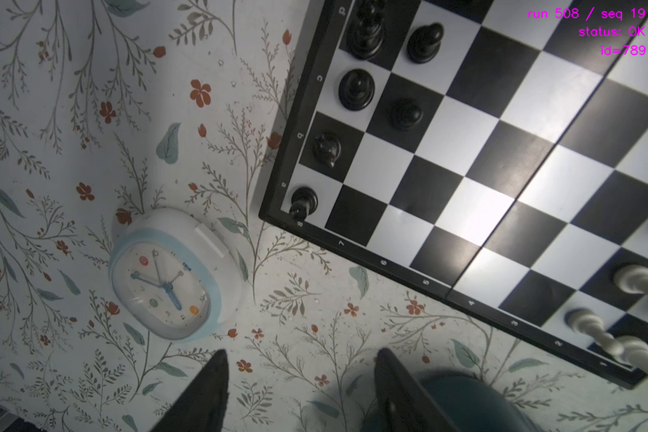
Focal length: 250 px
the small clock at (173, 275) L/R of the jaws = left
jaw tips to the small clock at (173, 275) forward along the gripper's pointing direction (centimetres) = 9.7
